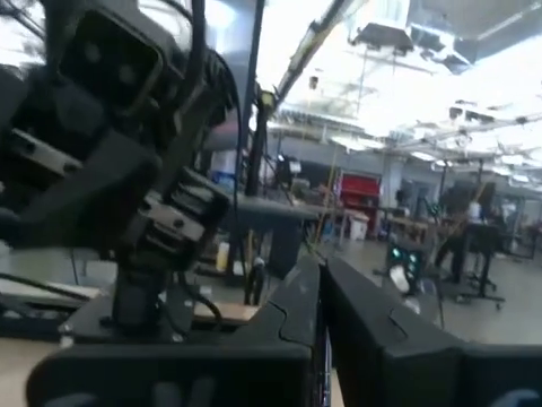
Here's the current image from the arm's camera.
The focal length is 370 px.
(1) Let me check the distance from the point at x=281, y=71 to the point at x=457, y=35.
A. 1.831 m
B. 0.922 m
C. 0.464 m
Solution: A.
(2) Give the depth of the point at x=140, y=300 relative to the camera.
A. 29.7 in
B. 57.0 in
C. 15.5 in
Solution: C.
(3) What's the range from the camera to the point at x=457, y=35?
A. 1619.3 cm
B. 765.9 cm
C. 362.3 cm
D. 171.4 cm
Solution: C.
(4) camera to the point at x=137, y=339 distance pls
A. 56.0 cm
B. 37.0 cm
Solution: B.
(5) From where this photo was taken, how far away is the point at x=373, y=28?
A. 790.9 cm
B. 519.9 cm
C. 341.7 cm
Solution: C.
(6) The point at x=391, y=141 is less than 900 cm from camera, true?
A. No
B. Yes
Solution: B.
